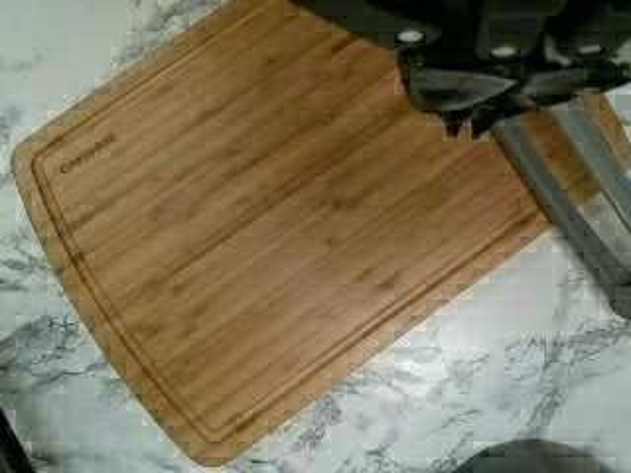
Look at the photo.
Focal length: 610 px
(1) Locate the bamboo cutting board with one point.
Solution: column 263, row 237
